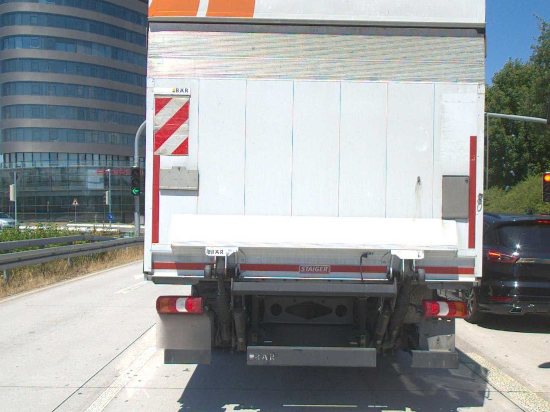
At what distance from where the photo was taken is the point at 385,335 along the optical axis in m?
5.00

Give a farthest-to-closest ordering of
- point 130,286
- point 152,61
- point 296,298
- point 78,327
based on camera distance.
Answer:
1. point 130,286
2. point 78,327
3. point 296,298
4. point 152,61

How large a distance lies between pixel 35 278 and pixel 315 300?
10.8m

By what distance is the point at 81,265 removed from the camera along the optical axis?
18.0 meters

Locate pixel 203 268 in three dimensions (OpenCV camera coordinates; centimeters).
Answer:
(-52, 44, 476)

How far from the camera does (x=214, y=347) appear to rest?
206 inches

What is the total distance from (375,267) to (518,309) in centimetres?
542

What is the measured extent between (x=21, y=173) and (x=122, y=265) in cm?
3291

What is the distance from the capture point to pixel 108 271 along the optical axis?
17.6 meters

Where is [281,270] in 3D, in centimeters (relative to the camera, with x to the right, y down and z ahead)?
(5, 46, 478)

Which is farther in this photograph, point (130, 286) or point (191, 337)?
point (130, 286)

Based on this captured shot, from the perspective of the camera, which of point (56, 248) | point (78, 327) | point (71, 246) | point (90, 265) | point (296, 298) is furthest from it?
point (90, 265)

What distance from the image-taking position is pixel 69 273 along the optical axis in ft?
52.8

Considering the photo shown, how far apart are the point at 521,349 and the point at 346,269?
157 inches

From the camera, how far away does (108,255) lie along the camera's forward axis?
2097 cm

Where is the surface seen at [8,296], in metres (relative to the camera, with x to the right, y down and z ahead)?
(-5.02, 1.62, 12.23)

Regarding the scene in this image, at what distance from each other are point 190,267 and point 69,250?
43.0ft

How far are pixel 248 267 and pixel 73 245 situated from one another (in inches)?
530

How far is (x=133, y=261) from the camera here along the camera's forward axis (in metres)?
21.5

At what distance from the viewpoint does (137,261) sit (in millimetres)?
21325

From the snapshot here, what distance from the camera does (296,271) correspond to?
4778 mm

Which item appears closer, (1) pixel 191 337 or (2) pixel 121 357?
(1) pixel 191 337

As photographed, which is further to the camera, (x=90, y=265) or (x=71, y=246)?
(x=90, y=265)
